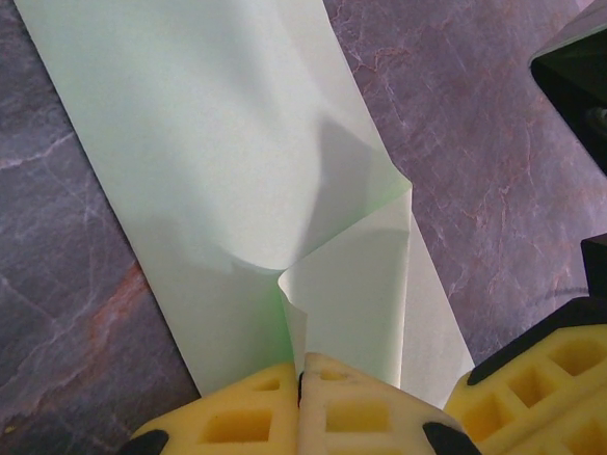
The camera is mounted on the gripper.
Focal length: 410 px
the sheet at (212, 133) depth value:
102 mm
the spot at (402, 409) distance from viewpoint:
67 mm
distance camera to the spot at (529, 288):
206 mm
